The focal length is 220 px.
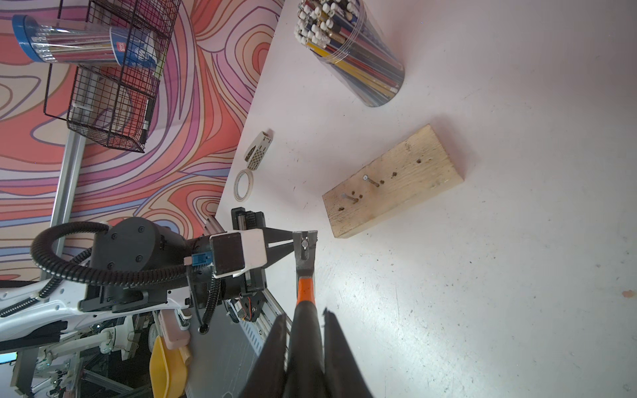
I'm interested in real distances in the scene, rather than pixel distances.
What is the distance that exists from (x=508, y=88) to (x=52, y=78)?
79.0 centimetres

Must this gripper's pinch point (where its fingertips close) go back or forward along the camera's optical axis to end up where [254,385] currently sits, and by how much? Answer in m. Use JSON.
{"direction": "back", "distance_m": 0.042}

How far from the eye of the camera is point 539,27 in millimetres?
275

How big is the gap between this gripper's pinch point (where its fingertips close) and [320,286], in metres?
0.365

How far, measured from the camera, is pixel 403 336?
1.078ft

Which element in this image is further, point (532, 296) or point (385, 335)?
point (385, 335)

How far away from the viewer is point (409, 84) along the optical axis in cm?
37.7

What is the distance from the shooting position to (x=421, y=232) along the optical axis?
0.332m

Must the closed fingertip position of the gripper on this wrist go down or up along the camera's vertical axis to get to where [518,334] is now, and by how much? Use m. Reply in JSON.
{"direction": "down", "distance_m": 0.091}

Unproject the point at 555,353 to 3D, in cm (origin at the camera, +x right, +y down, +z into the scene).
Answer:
(25.7, 14.9, 23.1)

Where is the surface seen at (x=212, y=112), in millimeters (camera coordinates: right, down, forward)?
(-290, -247, 681)

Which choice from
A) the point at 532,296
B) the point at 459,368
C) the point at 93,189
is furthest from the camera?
the point at 93,189

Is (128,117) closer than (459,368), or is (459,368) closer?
(459,368)

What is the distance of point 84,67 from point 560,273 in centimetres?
81.3

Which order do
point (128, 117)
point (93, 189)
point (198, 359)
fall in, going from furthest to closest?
point (198, 359), point (93, 189), point (128, 117)

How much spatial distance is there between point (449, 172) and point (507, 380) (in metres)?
0.229

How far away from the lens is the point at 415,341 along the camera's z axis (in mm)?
318

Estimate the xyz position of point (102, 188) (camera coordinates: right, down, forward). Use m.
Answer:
(-0.541, -0.026, 0.586)

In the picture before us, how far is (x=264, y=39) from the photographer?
27.57 inches

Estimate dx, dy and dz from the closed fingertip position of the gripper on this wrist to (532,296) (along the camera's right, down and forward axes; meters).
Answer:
(0.249, 0.050, 0.152)

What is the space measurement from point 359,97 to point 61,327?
60.3 cm

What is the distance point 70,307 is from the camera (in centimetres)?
27.8

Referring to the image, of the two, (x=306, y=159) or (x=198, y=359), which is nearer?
(x=306, y=159)

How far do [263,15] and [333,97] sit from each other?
40.6cm

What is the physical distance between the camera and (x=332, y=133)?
1.567 feet

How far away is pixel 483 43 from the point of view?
1.024ft

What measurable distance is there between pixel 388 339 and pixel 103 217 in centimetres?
75.4
